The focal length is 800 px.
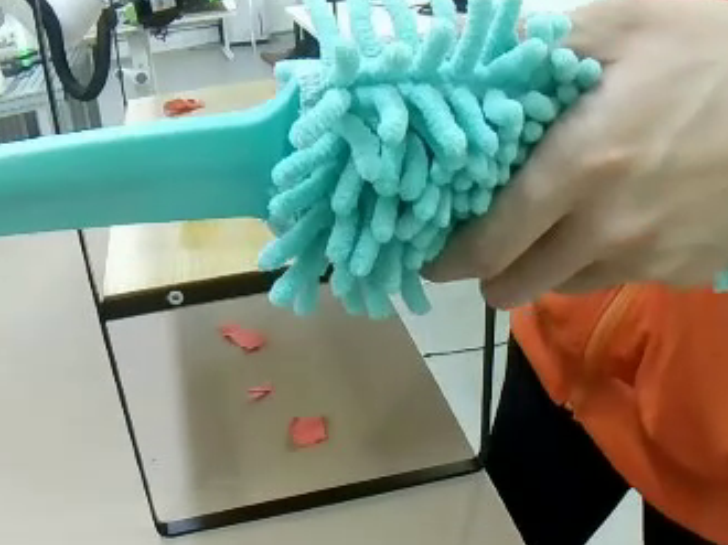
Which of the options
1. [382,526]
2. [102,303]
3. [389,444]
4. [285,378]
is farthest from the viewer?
[285,378]

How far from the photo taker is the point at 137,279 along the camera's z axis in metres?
0.390

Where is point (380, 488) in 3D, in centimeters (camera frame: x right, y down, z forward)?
(1.0, 13.0, 46.8)

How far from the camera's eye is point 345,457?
19.78 inches

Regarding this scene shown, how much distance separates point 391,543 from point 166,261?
200 mm

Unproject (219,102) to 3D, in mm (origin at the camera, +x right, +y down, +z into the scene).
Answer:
(-127, -151, 686)

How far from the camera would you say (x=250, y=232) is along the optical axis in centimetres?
42.9

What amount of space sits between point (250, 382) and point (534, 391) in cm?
27.6

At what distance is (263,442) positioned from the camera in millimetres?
520

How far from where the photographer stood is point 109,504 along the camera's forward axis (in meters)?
0.472

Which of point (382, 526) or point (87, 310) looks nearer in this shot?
point (382, 526)

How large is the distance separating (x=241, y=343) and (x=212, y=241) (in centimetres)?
22.8

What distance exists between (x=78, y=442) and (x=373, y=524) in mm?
226

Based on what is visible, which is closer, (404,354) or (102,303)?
(102,303)

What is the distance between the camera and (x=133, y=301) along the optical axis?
0.378 metres

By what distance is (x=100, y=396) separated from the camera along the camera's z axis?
58.0 centimetres

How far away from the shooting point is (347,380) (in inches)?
22.86

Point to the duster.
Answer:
[404, 148]
